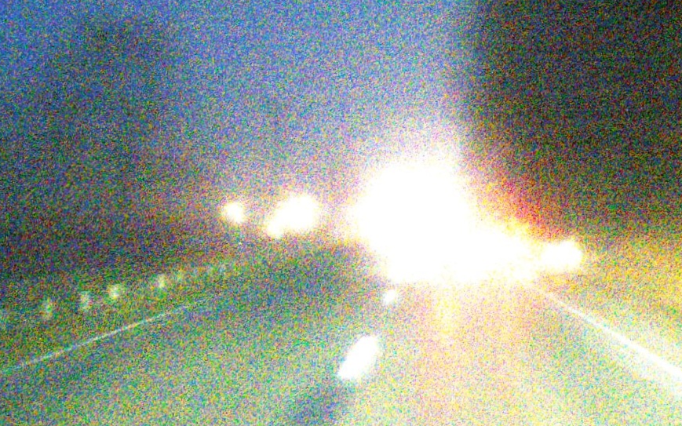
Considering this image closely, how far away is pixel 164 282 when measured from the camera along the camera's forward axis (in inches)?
1056

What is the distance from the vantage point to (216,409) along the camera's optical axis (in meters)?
11.6

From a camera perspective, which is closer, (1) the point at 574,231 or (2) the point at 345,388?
(2) the point at 345,388

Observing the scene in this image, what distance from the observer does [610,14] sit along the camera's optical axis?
1409 inches

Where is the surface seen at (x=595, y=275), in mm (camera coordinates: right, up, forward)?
(6937, -1648, 34159)

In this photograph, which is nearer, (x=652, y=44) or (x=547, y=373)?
(x=547, y=373)

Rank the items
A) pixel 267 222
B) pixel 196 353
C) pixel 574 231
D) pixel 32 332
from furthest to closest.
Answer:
pixel 267 222 > pixel 574 231 > pixel 32 332 > pixel 196 353

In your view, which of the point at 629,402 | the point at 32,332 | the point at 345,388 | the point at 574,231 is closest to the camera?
the point at 629,402

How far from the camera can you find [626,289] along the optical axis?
28.2 metres

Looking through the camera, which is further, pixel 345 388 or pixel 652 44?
pixel 652 44

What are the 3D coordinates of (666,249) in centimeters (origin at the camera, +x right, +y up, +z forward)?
(823, -89, 3145)

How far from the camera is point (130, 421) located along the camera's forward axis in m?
10.8

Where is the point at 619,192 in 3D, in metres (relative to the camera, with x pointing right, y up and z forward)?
(10.96, 0.76, 49.17)

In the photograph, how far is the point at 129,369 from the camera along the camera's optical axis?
546 inches

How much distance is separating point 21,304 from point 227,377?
4262 millimetres

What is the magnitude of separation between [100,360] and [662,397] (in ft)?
21.8

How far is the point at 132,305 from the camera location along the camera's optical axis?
23.7m

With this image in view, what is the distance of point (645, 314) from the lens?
69.9 ft

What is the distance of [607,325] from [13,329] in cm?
877

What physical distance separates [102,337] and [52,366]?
129 inches

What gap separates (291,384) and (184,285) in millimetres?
16011

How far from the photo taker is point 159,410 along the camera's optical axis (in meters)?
11.2

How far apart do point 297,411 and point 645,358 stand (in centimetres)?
592
